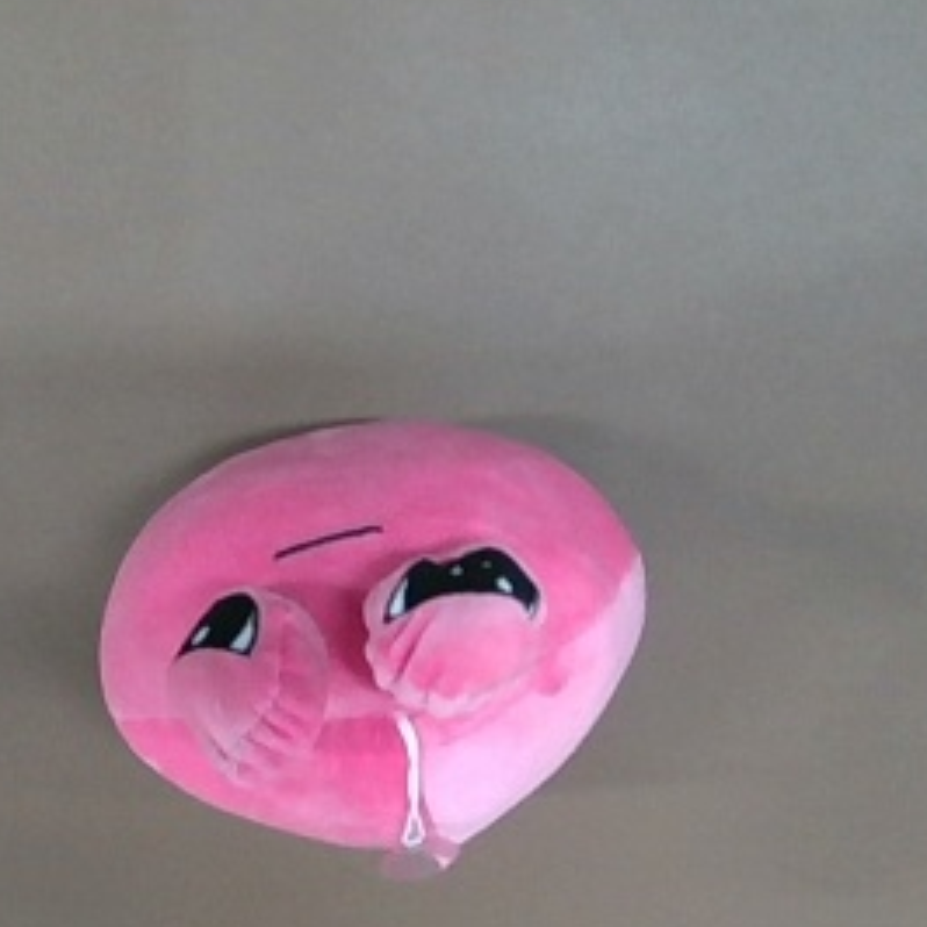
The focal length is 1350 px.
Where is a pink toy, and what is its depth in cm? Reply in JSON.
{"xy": [374, 625], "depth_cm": 37.2}
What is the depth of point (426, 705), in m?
0.367
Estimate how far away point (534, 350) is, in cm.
52.9
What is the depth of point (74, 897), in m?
0.582
